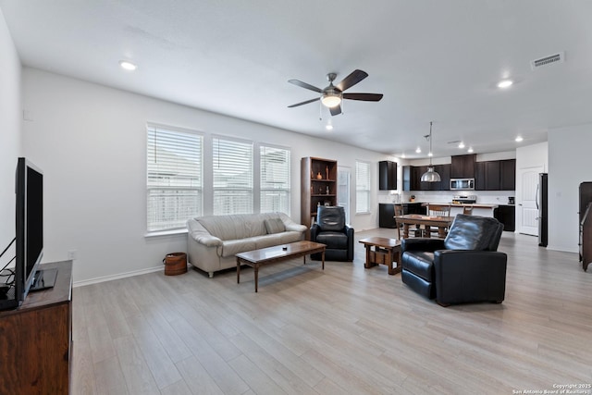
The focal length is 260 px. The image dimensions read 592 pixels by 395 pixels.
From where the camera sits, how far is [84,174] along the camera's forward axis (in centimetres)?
353

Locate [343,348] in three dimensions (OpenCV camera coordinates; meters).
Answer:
(0.39, 1.25, 2.12)

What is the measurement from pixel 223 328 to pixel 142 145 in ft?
10.2

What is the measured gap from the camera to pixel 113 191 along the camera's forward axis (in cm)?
376

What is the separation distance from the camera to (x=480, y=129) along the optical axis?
577 cm

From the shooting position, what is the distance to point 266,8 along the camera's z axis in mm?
2105

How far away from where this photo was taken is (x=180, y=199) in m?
4.46

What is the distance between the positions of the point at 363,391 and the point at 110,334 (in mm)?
2235

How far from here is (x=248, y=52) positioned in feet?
9.05

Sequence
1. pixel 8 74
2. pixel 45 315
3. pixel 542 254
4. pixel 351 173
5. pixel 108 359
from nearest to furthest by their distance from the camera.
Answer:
1. pixel 45 315
2. pixel 108 359
3. pixel 8 74
4. pixel 542 254
5. pixel 351 173

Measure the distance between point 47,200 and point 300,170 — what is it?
15.1 feet

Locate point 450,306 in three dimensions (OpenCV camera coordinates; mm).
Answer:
(1741, 1234, 2893)

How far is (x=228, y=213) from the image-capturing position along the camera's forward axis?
508cm

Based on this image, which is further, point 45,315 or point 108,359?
point 108,359

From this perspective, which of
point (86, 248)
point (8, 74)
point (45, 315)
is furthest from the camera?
point (86, 248)

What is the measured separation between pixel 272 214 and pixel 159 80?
123 inches

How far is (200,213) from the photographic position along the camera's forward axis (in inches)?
185

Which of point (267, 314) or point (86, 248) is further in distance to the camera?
point (86, 248)

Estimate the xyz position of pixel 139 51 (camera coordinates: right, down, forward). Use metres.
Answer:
(-1.70, -1.58, 2.77)

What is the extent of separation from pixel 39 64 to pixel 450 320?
214 inches

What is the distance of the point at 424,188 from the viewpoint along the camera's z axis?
1027 centimetres

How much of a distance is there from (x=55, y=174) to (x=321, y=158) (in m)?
4.99

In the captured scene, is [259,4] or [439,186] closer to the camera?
[259,4]
